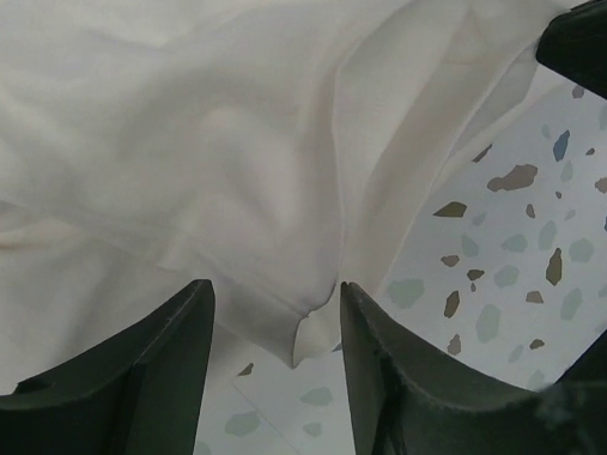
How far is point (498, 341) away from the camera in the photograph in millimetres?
248

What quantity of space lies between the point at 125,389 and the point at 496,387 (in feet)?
0.186

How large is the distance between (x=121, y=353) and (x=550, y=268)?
23.4cm

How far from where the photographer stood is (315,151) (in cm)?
16.3

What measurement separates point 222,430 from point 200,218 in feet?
0.318

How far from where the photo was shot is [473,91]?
158 millimetres

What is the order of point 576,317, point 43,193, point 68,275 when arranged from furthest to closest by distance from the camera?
1. point 576,317
2. point 68,275
3. point 43,193

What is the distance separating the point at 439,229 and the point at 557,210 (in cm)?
7.4

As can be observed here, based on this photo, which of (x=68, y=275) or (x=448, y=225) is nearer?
(x=68, y=275)

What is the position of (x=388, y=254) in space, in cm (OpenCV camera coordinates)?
(3.3, 1.1, 18.4)

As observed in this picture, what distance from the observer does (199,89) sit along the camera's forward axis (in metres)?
0.143

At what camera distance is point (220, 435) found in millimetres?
201

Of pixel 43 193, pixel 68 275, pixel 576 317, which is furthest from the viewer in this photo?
pixel 576 317

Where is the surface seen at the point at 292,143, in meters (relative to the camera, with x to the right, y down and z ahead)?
(-0.004, -0.029, 0.161)

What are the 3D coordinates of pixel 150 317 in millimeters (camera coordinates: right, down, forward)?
(-35, 21, 108)

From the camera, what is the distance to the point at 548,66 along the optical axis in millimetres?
147

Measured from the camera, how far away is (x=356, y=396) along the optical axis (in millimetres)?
111

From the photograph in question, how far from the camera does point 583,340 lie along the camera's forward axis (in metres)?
0.273

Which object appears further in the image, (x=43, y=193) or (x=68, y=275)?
(x=68, y=275)

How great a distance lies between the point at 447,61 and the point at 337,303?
9.8 cm

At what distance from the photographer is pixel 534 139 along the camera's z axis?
230 millimetres

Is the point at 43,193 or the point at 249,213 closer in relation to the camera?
the point at 43,193

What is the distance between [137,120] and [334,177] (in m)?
0.069
